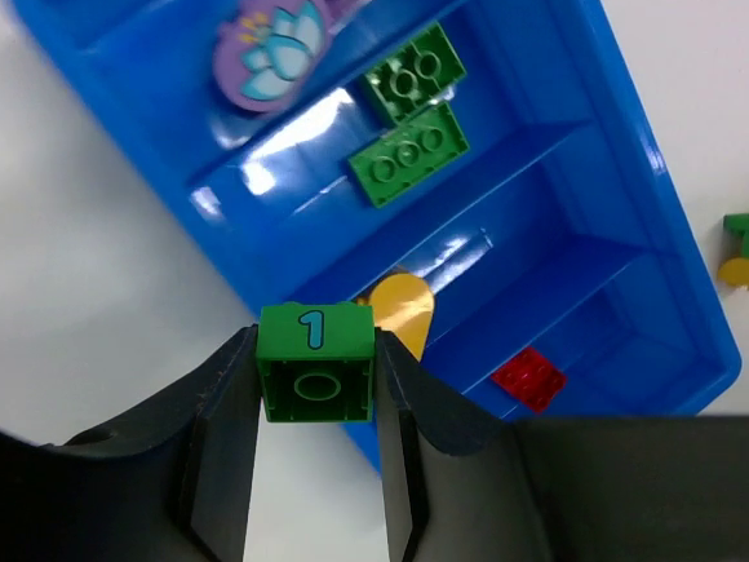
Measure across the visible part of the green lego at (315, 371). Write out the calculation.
Physical span ≈ 3.4 cm
Edges: (315, 306), (315, 421)
Span in pixels = 421 - 306 = 115 px
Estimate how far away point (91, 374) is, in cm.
27.8
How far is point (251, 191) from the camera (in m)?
0.273
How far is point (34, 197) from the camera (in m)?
0.252
